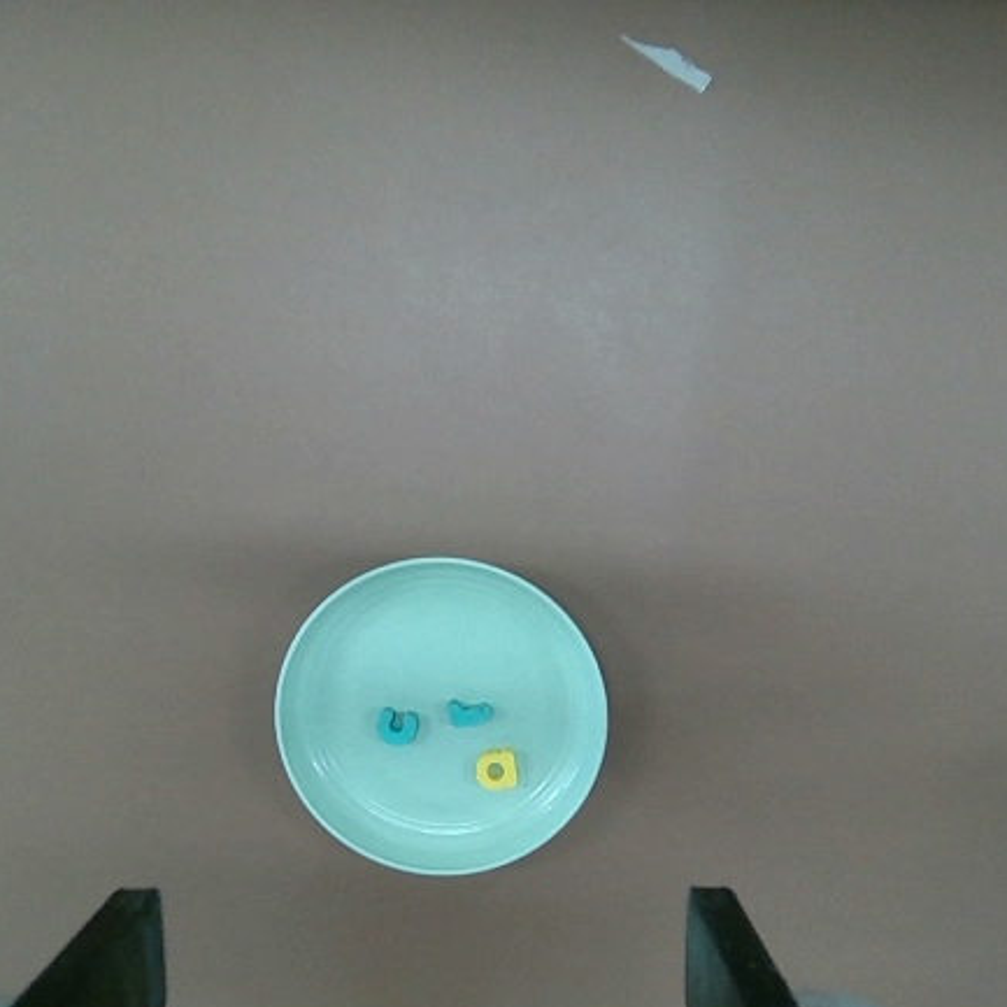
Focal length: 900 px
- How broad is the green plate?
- 19.6 centimeters.
